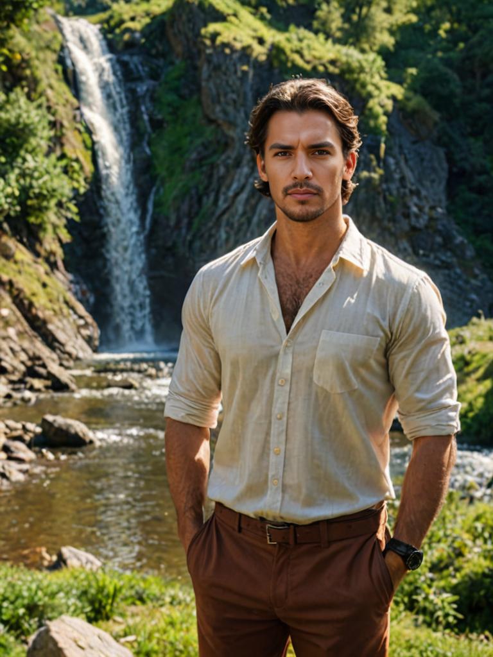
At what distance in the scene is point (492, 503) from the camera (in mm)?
9250

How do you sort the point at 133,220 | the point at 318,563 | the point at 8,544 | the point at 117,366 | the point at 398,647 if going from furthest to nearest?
1. the point at 133,220
2. the point at 117,366
3. the point at 8,544
4. the point at 398,647
5. the point at 318,563

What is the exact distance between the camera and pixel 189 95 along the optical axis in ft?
121

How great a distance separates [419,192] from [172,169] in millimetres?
11597

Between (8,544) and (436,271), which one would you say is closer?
(8,544)

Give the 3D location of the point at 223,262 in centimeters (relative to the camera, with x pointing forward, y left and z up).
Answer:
(300, 9, 26)

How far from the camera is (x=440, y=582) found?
6734 mm

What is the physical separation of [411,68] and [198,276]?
132 ft

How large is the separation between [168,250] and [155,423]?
18.6 m

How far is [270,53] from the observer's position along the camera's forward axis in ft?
113

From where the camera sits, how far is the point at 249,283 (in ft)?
9.29

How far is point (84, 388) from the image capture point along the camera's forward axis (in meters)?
20.0

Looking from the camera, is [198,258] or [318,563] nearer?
[318,563]

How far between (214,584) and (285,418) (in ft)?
2.09

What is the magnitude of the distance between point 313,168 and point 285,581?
144 centimetres

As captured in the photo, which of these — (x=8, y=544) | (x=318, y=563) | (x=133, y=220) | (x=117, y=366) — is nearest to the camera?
(x=318, y=563)

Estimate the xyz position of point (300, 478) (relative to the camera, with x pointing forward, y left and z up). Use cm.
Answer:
(262, -18, -51)

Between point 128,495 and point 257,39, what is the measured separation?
1108 inches

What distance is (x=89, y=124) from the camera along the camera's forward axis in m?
33.7

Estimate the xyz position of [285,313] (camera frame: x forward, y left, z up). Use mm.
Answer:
(2756, -143, 54)

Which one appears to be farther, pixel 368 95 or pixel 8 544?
pixel 368 95

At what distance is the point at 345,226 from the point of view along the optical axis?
291 cm

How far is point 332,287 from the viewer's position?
8.87ft
